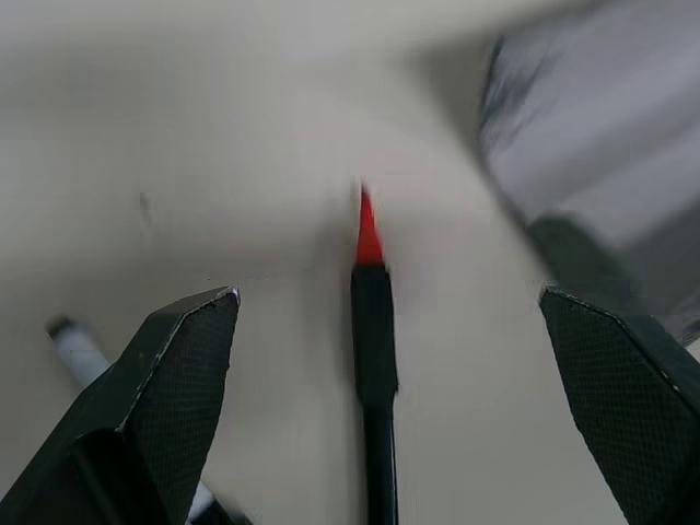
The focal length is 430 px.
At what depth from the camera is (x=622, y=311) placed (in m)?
0.07

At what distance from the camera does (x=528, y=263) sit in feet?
0.54

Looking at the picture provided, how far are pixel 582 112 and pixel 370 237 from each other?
0.11 meters

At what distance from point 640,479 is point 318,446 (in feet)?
0.31

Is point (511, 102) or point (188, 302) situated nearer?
point (188, 302)

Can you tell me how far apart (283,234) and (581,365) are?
10.2 centimetres

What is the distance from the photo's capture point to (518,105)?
17.5cm

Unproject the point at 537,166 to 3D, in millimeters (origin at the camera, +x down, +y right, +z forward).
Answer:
(-39, 76, 173)

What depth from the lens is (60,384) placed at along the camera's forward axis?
0.434 feet

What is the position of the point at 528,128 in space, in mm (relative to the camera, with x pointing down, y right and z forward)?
(-55, 73, 176)

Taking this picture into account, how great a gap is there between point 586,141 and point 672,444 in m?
0.15

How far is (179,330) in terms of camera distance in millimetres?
72

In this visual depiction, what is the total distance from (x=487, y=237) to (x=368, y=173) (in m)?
0.05

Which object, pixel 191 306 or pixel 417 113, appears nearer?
pixel 191 306

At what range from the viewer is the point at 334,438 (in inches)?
5.52

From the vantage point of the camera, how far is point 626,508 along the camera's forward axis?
0.07m

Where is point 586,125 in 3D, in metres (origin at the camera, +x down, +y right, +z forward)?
(-0.059, 0.100, 0.181)

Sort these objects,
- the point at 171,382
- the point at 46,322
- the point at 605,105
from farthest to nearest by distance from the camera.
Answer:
1. the point at 605,105
2. the point at 46,322
3. the point at 171,382

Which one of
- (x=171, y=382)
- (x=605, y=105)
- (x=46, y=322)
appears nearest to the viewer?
(x=171, y=382)

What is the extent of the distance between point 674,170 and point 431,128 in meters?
0.11

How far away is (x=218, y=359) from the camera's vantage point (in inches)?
3.52

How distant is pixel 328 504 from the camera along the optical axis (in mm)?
135
